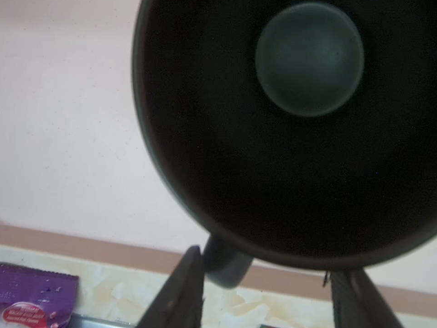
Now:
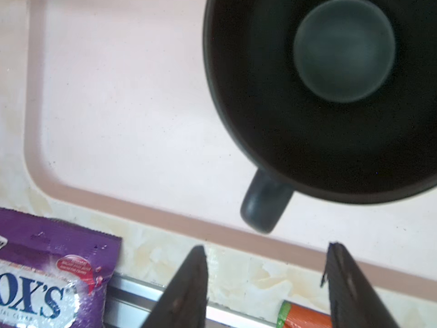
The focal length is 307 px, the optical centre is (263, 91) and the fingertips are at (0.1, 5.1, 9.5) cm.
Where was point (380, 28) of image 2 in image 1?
[348, 34]
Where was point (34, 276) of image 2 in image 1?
out of view
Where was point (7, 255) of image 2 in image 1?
out of view
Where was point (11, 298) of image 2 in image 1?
out of view
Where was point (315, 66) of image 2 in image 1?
[280, 78]
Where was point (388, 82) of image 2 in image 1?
[359, 93]
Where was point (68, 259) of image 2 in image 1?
[16, 307]
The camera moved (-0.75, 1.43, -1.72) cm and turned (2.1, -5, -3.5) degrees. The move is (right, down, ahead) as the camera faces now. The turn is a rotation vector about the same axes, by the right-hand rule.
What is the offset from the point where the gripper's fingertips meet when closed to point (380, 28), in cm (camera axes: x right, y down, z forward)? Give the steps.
Same point in image 1: (348, 34)
Lens distortion: small
Corrected for the turn = (348, 34) rotated by (-2.1, 5, 3.5) degrees = (380, 50)
Shift in y = 50 - 28 = 22 px
Pixels from centre = 50 - 91 = -41 px
Depth = (focal length * move down - pixels from centre * move ahead) / shift = (307 * 1.43 - (-41) * (-1.72)) / 22 = (439.01 - 70.52) / 22 = 368.49 / 22 = 16.7 cm
Right of the camera ≈ 6.4 cm
Down from the camera ≈ -3.2 cm
From the fingertips = (right, down, depth) - fingertips = (6.4, -3.2, 16.7) - (0.1, 5.1, 9.5) = (6.3, -8.3, 7.2) cm
Between the fingers? no
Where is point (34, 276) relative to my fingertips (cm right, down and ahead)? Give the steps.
Same point in image 1: out of view, so can't triangulate
Estimated depth ≈ 22.3 cm
Right of the camera ≈ -16.7 cm
Down from the camera ≈ 12.6 cm
From the fingertips = (right, down, depth) - fingertips = (-16.7, 12.6, 22.3) - (0.1, 5.1, 9.5) = (-16.8, 7.5, 12.8) cm
Between the fingers? no
